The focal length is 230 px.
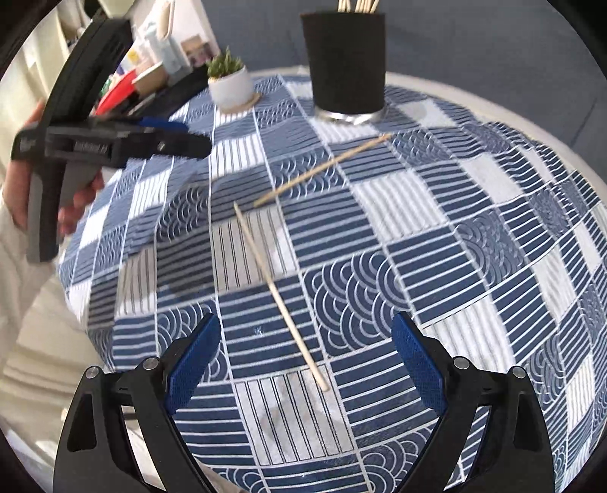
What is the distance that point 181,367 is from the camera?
2.75 inches

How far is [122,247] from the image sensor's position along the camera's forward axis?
24.4cm

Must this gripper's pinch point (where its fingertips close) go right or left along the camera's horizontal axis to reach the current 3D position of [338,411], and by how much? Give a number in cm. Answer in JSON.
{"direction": "right", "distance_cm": 2.4}

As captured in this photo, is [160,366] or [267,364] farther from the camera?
[267,364]

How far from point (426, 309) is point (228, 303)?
16.1 cm

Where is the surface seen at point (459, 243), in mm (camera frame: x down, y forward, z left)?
(-8, 180, -144)

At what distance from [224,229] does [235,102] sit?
0.264 meters

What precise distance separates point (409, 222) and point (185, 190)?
0.265 meters

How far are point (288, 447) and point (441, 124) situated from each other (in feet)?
1.378

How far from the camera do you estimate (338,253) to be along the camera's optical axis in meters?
0.195

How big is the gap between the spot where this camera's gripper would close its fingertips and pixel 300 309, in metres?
0.049

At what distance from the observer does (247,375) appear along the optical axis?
0.516ft

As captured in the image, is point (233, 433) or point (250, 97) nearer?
point (233, 433)

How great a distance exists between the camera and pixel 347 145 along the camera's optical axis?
26.0cm

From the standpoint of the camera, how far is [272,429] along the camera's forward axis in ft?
0.441

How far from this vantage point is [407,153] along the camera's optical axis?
0.241 metres

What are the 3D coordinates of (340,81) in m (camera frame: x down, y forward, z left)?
(-0.214, 0.233, -0.047)

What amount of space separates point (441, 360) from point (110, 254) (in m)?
0.367

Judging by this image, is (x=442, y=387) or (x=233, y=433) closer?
(x=442, y=387)

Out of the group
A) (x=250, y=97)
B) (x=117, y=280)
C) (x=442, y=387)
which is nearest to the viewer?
(x=442, y=387)

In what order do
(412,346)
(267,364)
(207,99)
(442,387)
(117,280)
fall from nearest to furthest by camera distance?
(442,387) < (412,346) < (267,364) < (117,280) < (207,99)

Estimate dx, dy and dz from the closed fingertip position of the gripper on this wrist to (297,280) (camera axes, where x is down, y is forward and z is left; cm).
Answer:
(-1.4, 6.0, 0.5)

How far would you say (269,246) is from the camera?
208mm

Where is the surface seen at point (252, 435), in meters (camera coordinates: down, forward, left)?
(0.138, 0.133, 0.038)

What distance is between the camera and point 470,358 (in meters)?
0.134

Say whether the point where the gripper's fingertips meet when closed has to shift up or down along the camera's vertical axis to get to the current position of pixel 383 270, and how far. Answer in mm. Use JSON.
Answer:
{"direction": "up", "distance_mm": 22}

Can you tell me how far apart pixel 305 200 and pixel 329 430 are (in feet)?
0.669
